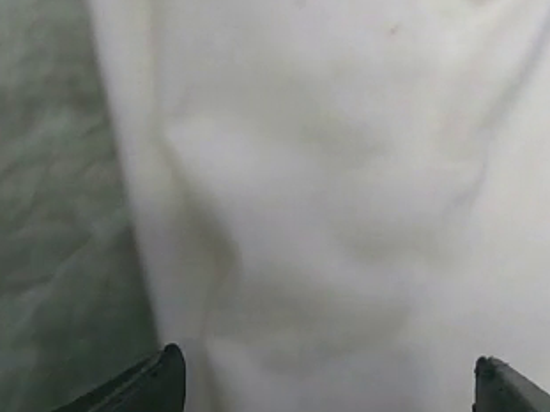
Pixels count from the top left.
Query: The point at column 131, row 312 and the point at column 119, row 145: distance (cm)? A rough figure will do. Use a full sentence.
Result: distance from the point at column 131, row 312 to the point at column 119, row 145 is roughly 4 cm
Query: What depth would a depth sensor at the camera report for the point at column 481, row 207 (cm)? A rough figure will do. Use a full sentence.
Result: Relative to the camera, the point at column 481, row 207 sits at a depth of 20 cm.
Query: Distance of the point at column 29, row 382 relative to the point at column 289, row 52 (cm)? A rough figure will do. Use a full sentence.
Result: distance from the point at column 289, row 52 to the point at column 29, row 382 is roughly 10 cm
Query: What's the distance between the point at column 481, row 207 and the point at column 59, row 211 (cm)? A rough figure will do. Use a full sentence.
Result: The distance from the point at column 481, row 207 to the point at column 59, row 211 is 12 cm.
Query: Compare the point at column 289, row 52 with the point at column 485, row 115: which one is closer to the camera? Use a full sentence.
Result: Depth-wise, of the point at column 289, row 52 and the point at column 485, row 115, the nearer is the point at column 289, row 52.
